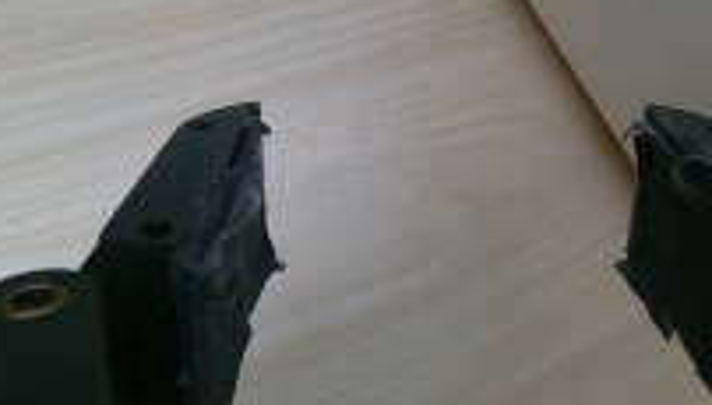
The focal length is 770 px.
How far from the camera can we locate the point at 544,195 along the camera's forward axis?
7.41 inches

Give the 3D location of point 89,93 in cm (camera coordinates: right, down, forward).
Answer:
(-6.6, -2.7, 19.2)

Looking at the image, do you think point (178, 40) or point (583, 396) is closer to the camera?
point (583, 396)

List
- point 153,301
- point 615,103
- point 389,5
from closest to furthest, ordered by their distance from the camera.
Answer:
point 153,301 < point 615,103 < point 389,5

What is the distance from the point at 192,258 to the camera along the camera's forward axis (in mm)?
76

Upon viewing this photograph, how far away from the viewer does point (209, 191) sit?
8.4 cm

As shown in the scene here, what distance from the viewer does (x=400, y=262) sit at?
0.582ft

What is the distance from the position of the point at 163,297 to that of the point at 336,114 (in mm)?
124

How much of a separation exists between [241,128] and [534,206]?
4.24 inches

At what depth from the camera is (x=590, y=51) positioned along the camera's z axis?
192 millimetres

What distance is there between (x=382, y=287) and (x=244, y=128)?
0.278 feet

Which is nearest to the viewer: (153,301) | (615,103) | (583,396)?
(153,301)

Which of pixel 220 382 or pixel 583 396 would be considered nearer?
pixel 220 382

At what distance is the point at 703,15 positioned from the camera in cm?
15.4

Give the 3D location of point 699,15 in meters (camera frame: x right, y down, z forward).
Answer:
(0.073, -0.039, 0.155)

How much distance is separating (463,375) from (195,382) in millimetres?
99

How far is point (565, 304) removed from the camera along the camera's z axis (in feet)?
0.578

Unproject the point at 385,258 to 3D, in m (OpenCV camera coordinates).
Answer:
(0.007, 0.013, 0.178)

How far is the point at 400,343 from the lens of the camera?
16.9 cm

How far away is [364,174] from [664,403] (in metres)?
0.084

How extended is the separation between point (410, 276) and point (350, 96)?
0.051 meters

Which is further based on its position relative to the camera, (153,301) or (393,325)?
(393,325)

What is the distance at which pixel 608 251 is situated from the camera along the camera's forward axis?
18.3 centimetres
